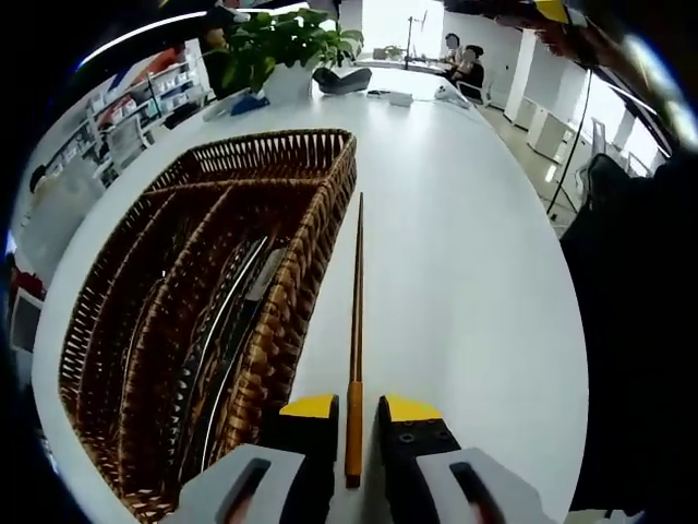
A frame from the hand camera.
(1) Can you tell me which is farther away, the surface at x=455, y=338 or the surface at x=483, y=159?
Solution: the surface at x=483, y=159
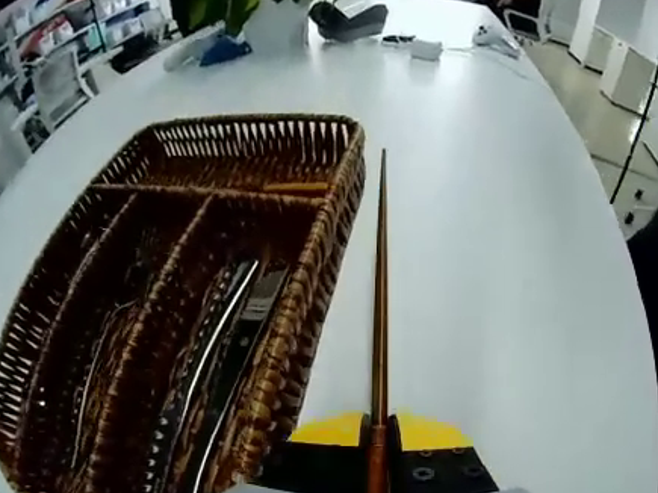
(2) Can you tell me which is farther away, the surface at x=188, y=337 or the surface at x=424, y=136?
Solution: the surface at x=424, y=136
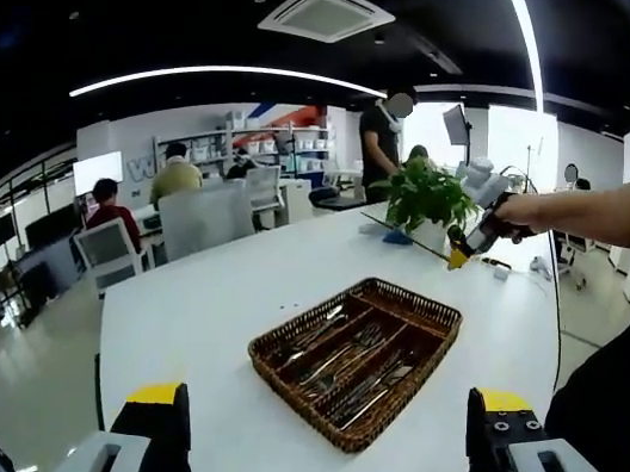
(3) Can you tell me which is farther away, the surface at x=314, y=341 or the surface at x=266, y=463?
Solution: the surface at x=314, y=341
